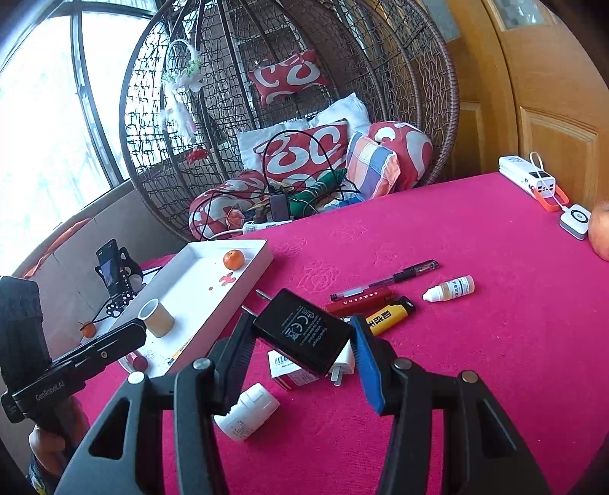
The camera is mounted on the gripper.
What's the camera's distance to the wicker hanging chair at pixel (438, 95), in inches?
Around 17 in.
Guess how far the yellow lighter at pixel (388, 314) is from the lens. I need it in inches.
It's roughly 9 in from the lens.
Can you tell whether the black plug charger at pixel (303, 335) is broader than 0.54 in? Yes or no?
Yes.
